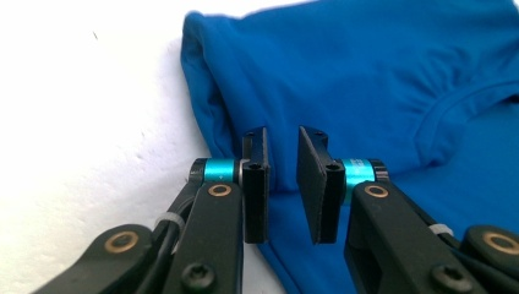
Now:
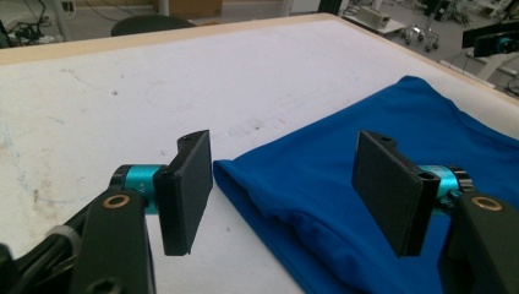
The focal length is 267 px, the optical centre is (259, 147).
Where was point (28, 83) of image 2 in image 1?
out of view
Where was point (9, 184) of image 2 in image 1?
out of view
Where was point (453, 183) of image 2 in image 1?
on the gripper
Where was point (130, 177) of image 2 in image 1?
on the gripper
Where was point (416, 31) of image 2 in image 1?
out of view
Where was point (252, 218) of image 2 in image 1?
hidden
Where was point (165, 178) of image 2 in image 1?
on the gripper
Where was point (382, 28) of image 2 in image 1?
out of view
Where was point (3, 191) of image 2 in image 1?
out of view
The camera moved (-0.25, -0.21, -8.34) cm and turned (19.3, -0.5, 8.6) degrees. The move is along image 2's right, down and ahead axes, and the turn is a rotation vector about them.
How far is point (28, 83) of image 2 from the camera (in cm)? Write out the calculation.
Match in image 1: out of view, so can't triangulate
Estimated depth: about 25.9 cm
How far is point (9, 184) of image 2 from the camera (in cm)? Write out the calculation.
Match in image 1: out of view, so can't triangulate
Estimated depth: about 18.0 cm
